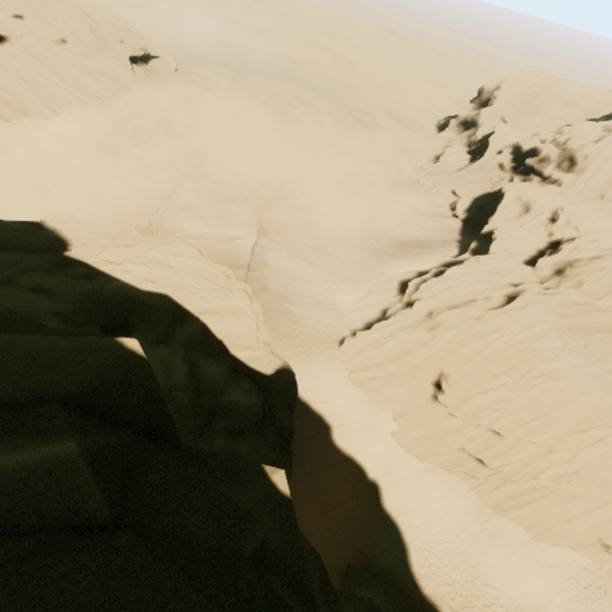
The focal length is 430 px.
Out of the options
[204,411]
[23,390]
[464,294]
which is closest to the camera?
[23,390]

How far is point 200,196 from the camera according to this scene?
33.5m

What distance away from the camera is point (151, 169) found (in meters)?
38.0

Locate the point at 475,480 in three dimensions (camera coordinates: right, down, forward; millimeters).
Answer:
(11330, 11585, 30405)

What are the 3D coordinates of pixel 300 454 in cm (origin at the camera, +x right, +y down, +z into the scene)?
(-44, 921, 2782)

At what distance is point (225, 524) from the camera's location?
2.25 metres

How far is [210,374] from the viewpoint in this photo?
18166 mm

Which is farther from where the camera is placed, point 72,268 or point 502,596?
point 502,596

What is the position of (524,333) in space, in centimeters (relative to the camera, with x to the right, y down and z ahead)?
(1380, 159, 2789)

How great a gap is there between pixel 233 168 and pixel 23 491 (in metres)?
43.7

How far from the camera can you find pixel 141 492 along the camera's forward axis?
211 centimetres

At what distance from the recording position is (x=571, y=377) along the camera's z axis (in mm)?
26500

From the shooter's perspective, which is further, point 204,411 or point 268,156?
point 268,156

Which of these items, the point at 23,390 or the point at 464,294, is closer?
the point at 23,390

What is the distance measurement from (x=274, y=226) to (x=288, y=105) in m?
23.7

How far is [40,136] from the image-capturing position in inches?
1408

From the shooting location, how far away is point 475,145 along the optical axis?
64999 millimetres

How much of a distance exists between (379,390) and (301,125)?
36.5 meters

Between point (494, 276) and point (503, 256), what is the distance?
11.5 feet

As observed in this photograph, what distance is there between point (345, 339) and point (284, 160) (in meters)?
23.6

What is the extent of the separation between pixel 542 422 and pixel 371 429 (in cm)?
1031

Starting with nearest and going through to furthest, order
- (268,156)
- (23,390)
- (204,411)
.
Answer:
1. (23,390)
2. (204,411)
3. (268,156)

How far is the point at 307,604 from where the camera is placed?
2.68 m
